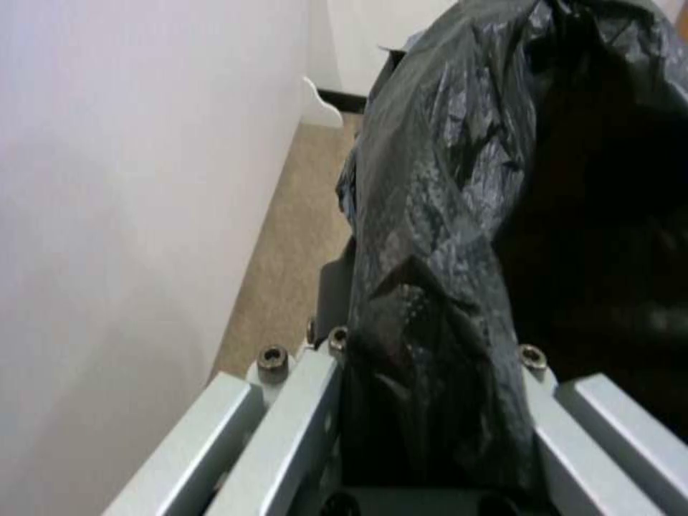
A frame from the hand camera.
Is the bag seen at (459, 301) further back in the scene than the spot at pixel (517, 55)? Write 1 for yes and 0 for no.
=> 0
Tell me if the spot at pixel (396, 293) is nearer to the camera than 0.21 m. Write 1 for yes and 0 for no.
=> 1
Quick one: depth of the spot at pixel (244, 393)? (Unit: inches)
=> 3.5 in or so.
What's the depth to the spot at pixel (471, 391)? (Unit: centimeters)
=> Approximately 8.0 cm.
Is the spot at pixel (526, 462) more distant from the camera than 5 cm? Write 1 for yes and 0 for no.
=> 1
